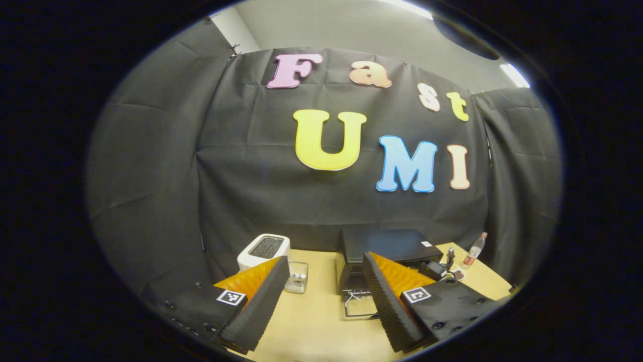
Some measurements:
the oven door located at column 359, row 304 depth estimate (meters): 0.384
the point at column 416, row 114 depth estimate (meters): 0.706
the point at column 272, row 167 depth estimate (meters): 0.711
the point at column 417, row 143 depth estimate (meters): 0.732
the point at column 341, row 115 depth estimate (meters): 0.705
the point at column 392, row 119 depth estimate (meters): 0.715
